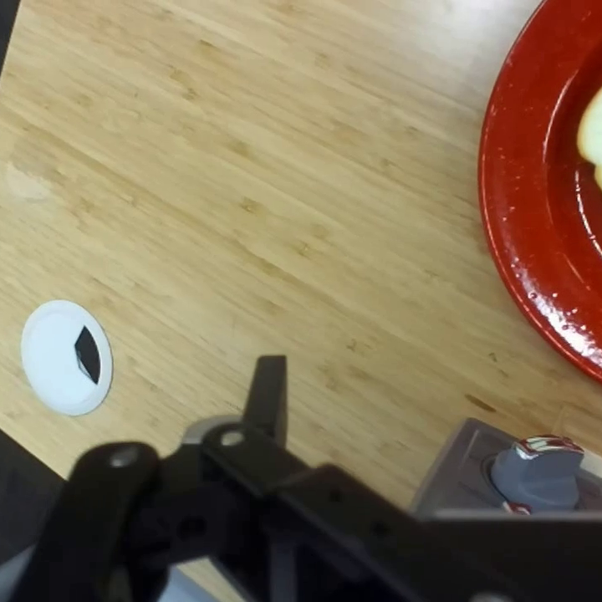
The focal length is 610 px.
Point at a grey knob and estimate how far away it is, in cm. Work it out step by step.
Location: (534, 466)
Endpoints: (490, 474), (576, 474)
Span in the image = 576 - 490 = 86 px
Real span ~ 3.5 cm
Distance from the camera = focal length * real span / span in the image = 610 * 3.5 / 86 = 24.8 cm
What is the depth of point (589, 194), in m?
0.324
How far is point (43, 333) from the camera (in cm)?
49.7
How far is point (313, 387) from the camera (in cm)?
40.9
